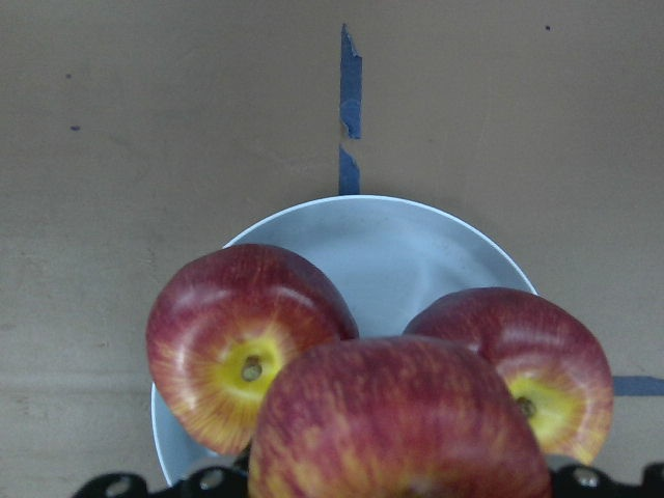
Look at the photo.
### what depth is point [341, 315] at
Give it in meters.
0.168

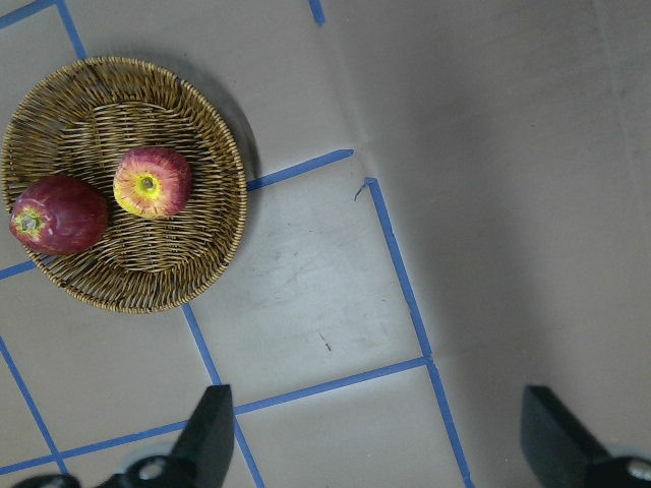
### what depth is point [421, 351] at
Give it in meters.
0.519

